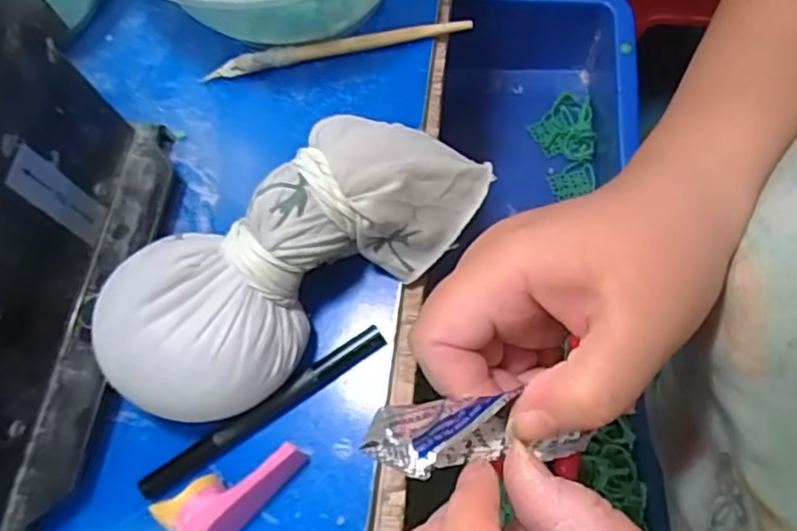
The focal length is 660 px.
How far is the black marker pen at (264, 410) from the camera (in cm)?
23.4
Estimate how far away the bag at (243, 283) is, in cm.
23.8
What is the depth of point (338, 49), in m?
0.289
